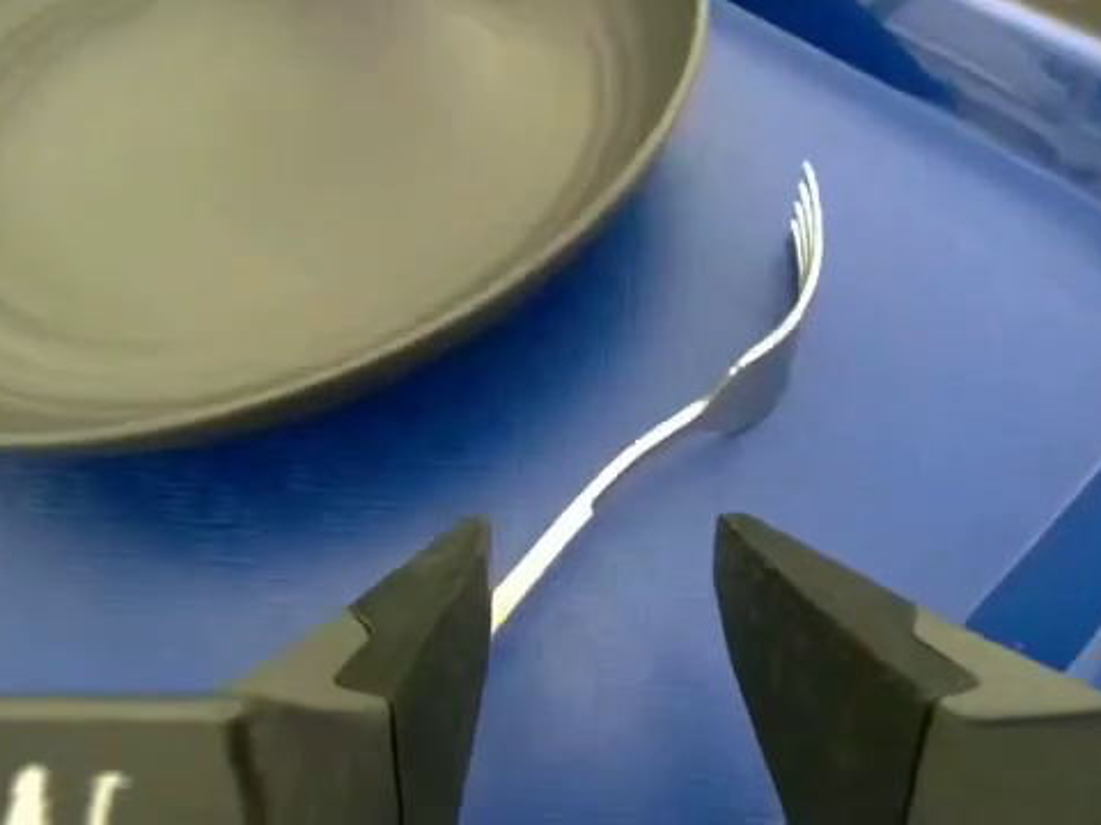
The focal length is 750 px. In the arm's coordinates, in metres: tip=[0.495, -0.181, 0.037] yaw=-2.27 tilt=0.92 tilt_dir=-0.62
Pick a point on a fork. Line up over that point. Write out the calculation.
Fork: pixel (755, 365)
Where the gripper would land: (604, 623)
Offset right in the image ≈ 0.034 m
Offset up in the image ≈ 0.051 m
Image right, in the arm's axes = (cos(yaw), sin(yaw)) = (cos(-2.27), sin(-2.27)) = (-0.644, -0.765)
Image up, in the arm's axes = (-sin(yaw), cos(yaw)) = (0.765, -0.644)
Move = offset right × image right + offset up × image up = 0.034 × (-0.644, -0.765) + 0.051 × (0.765, -0.644) = (0.017, -0.059) m
New position = tip + move = (0.495, -0.181) + (0.017, -0.059) = (0.512, -0.240) m
Length of the move = √(0.017² + (-0.059)²) = 0.061 m
Lined up to begin with (within 0.02 m)? 0.061 ≥ 0.02, so no
